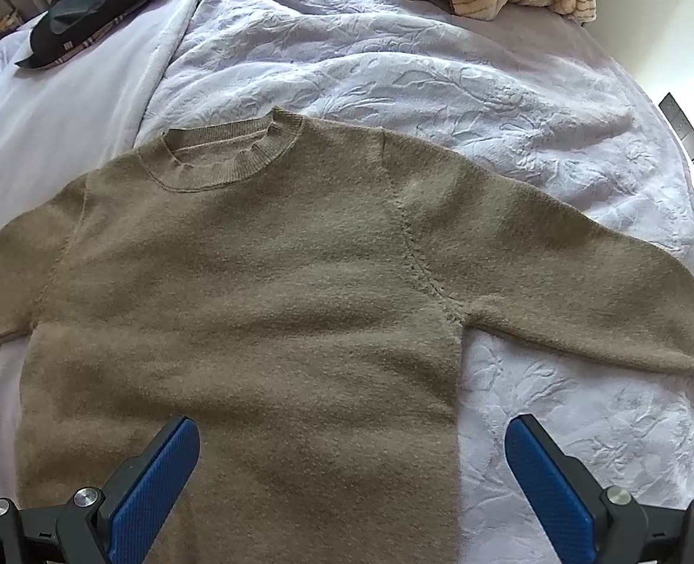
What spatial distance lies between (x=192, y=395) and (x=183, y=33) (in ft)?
1.676

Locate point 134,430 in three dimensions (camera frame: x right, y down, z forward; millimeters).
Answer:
(-165, 111, 228)

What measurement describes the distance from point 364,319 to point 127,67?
48.5 cm

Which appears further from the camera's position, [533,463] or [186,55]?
[186,55]

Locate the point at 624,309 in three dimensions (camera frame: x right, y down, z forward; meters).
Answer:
(0.241, 0.018, 0.246)

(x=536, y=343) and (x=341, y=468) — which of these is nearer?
(x=341, y=468)

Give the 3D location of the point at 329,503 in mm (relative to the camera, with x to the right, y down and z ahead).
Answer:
(-12, 148, 210)

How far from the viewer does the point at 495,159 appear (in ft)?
0.981

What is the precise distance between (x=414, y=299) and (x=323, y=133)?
0.553 ft

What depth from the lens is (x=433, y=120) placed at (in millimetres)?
315

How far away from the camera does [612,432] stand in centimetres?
21.2

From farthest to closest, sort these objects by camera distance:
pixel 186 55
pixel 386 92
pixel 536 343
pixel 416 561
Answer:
pixel 186 55
pixel 386 92
pixel 536 343
pixel 416 561

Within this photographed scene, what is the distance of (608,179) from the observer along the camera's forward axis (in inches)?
11.24

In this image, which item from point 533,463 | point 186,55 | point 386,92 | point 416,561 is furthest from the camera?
point 186,55

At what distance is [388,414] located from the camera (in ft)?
0.779

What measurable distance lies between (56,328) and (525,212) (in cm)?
43.6

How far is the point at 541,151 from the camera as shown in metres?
0.300

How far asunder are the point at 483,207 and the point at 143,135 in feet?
1.181

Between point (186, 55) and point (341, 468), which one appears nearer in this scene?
point (341, 468)

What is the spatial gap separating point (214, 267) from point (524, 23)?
21.83 inches

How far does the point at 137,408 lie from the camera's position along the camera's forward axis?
233 millimetres

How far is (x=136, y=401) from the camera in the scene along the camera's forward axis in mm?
234

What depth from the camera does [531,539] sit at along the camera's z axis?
0.614 ft
